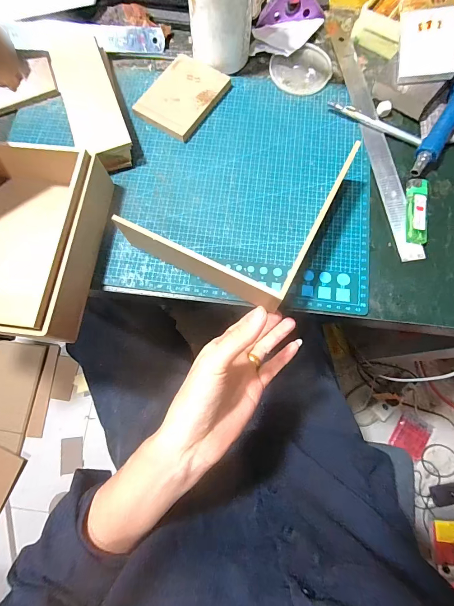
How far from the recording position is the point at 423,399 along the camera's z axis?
1005 mm

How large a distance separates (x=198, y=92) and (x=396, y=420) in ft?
3.449

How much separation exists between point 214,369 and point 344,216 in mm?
231

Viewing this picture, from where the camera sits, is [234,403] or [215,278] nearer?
[234,403]

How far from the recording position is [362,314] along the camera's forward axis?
31.7cm

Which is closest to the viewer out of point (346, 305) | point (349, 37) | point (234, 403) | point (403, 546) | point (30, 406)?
point (234, 403)

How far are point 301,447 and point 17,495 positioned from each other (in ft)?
3.444

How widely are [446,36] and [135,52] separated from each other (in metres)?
0.377

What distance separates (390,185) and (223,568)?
411 mm

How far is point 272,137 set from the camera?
1.218 feet

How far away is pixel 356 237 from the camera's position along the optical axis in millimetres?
338

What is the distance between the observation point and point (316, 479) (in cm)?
39.5

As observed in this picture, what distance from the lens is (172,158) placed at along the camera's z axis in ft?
1.206

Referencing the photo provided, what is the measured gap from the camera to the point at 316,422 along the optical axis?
44.8 centimetres

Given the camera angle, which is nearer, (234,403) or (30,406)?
(234,403)

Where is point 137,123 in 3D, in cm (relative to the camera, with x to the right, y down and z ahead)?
(-11.1, -22.4, 37.7)

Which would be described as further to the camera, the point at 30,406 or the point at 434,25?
the point at 30,406

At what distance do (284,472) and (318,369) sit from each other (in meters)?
0.158

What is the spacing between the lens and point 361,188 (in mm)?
353

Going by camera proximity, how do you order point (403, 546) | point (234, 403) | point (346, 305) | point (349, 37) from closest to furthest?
point (234, 403)
point (346, 305)
point (403, 546)
point (349, 37)

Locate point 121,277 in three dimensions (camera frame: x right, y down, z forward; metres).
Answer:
(-0.116, -0.028, 0.332)

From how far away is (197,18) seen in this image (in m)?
0.342

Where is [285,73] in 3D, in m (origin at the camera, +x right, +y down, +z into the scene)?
(0.076, -0.297, 0.392)
